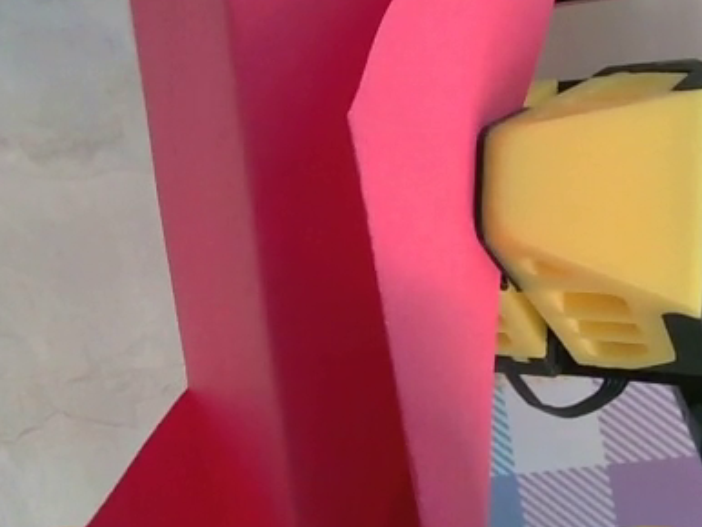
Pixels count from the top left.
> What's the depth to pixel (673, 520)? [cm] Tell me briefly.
Along the camera's viewing axis, pixel (673, 520) is 66.1 centimeters out.
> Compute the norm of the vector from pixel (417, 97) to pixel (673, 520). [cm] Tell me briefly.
distance from pixel (417, 97) to pixel (673, 520) is roughly 69.9 centimeters
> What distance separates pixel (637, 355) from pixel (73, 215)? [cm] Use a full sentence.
The real-world distance between pixel (637, 355) and pixel (73, 215) is approximately 29.7 centimeters.
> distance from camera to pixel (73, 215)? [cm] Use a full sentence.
From where the picture was taken, pixel (73, 215) is about 35.4 centimeters away.
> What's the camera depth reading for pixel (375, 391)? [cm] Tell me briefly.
Pixel (375, 391) has a depth from the camera of 8.1 centimeters.
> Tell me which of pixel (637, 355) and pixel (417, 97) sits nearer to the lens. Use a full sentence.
When pixel (637, 355) and pixel (417, 97) are compared by distance to the camera, the closer is pixel (417, 97).
